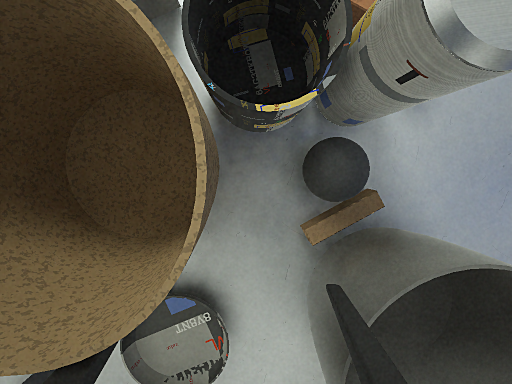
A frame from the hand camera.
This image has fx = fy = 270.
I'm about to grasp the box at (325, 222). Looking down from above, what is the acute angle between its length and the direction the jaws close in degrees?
29°.

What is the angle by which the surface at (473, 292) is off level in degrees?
85°.

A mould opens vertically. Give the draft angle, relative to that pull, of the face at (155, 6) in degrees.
0°.

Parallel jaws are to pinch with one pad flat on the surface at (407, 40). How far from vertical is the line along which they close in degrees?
90°.

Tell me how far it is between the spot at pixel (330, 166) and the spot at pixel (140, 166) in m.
0.14 metres.

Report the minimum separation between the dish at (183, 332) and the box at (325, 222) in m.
0.09 metres.

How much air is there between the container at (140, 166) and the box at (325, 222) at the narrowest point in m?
0.07 metres.

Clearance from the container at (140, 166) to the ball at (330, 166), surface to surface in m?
0.06 metres.

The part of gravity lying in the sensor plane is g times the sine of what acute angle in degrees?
6°.

